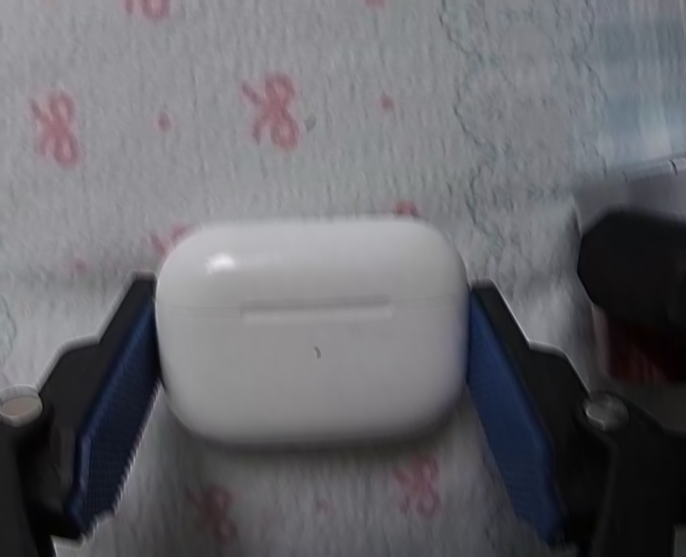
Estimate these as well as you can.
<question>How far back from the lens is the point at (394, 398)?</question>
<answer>~10.5 centimeters</answer>
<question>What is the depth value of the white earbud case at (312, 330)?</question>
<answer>~10.1 centimeters</answer>
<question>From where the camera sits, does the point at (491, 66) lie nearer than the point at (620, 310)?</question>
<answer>no</answer>
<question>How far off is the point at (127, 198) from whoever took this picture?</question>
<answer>~12.1 centimeters</answer>
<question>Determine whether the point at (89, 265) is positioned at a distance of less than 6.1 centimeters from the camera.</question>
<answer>no</answer>
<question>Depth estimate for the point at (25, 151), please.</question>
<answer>~11.6 centimeters</answer>
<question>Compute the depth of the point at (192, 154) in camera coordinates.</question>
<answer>~12.2 centimeters</answer>
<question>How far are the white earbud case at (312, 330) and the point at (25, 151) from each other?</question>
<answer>~7.4 centimeters</answer>
